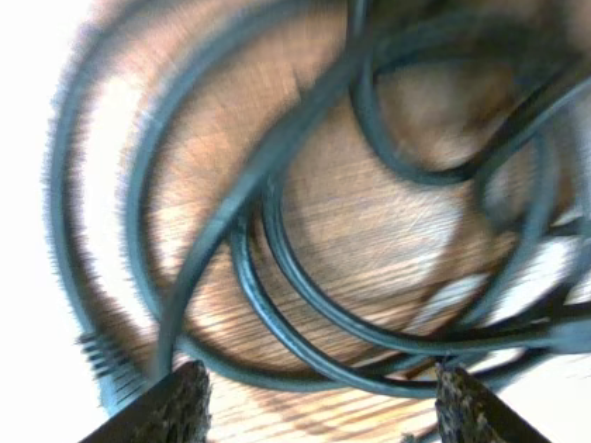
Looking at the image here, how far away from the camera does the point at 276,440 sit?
0.511 feet

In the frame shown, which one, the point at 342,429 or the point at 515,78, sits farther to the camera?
the point at 342,429

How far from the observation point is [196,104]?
0.353 ft

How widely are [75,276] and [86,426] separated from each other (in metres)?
0.051

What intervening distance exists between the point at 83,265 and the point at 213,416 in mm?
64

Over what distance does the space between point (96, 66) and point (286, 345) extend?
0.088m

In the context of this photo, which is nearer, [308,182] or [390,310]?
[308,182]

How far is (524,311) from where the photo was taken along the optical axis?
0.508ft

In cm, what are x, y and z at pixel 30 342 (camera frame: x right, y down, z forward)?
(-6.9, 3.1, 12.3)

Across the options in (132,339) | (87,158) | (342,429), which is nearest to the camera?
(87,158)

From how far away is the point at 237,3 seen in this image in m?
0.101

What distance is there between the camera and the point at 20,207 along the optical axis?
0.358 feet

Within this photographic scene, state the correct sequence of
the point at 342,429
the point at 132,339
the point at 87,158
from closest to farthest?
the point at 87,158 < the point at 132,339 < the point at 342,429

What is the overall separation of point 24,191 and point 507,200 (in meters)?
0.130

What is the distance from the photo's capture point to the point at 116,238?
11.6cm

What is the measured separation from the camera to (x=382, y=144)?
12.1 cm

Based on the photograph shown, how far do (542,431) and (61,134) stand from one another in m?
0.211

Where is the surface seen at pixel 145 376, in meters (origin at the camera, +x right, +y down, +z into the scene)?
(-0.043, 0.045, 0.134)

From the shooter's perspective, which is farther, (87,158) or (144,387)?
(144,387)

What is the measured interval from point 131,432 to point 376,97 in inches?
3.56

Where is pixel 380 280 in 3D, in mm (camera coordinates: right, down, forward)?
(26, 18, 138)

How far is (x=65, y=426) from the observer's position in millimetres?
135

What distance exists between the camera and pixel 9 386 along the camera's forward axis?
12.6cm
